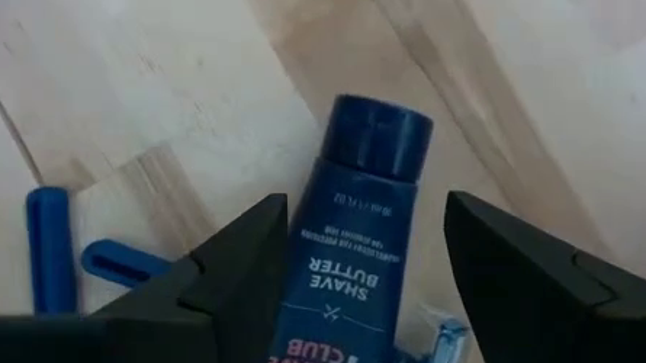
(1) If I want the fingers aimed exactly at the tube seen at [328, 359], how do I shift them without going forward? Reply in plain English.
Solution: Shift 0.4 inches left and 1.3 inches down.
